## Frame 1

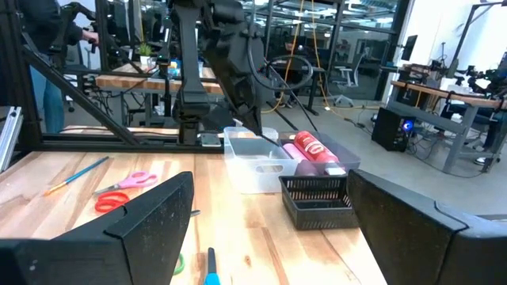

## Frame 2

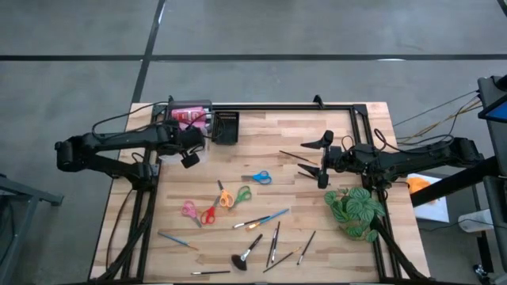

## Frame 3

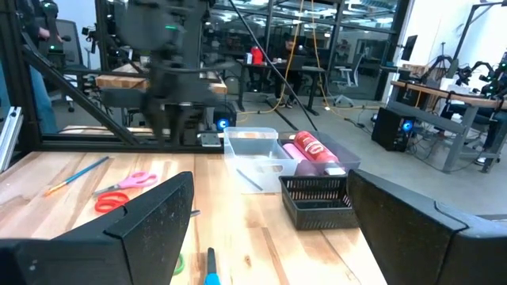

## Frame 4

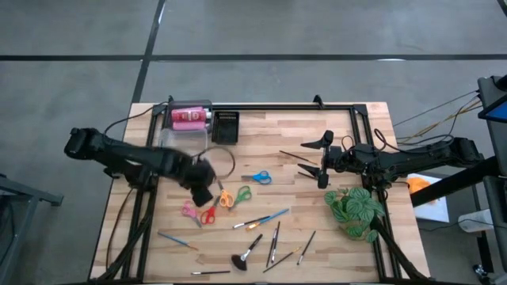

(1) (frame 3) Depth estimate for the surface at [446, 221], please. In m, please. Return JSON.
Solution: {"value_m": 0.07}
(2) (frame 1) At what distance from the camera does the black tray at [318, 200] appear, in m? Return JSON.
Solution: {"value_m": 0.54}
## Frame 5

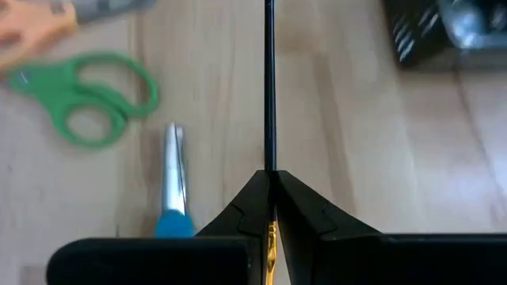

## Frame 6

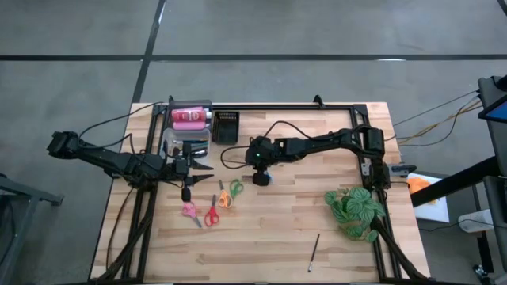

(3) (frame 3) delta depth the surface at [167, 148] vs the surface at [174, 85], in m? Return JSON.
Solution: {"value_m": 0.29}
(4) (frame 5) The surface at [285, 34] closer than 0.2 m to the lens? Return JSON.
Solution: {"value": true}
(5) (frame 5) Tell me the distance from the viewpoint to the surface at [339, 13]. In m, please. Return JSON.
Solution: {"value_m": 0.18}
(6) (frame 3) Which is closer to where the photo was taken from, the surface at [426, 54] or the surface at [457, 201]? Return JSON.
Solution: {"value": "surface at [457, 201]"}
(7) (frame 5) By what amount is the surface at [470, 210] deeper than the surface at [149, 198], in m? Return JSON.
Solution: {"value_m": 0.02}
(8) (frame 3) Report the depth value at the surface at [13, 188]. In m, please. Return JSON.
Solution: {"value_m": 0.47}
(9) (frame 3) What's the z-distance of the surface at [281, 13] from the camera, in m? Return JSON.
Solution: {"value_m": 4.23}
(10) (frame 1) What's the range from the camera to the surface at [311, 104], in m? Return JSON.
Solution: {"value_m": 5.02}
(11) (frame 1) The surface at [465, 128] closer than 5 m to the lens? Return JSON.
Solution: {"value": true}
